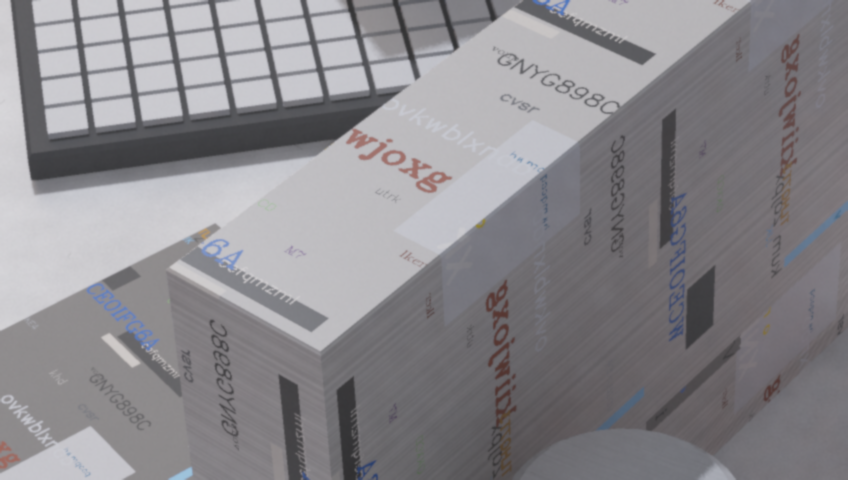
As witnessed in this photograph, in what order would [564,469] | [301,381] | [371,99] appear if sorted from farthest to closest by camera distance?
1. [371,99]
2. [564,469]
3. [301,381]

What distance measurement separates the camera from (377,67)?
3.858ft

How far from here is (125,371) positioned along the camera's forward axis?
1.043 metres

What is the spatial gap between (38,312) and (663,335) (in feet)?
0.824

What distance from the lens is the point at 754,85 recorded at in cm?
93.0

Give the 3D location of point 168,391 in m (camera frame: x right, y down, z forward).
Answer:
(-0.092, 0.054, 1.034)

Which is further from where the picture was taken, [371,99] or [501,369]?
[371,99]

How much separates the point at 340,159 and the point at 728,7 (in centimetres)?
13.9

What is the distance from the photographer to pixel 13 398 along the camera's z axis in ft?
3.394

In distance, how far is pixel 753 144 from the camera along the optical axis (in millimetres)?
947

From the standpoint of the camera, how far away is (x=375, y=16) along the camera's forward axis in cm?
120.3

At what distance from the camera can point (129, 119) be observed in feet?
3.794

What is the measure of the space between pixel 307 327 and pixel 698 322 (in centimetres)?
21.1

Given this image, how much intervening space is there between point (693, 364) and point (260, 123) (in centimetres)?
25.3

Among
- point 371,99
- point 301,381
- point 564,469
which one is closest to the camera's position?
point 301,381

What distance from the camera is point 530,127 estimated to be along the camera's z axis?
86.2cm

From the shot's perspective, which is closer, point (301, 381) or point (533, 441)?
point (301, 381)

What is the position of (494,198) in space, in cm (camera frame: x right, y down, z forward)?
(2.0, -1.2, 83.7)

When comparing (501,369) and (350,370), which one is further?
(501,369)

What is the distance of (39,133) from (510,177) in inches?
14.22

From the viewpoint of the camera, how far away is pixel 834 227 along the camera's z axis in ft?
3.361

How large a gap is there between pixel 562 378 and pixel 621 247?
0.149 feet

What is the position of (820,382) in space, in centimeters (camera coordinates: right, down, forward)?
(14.4, 5.2, 105.0)
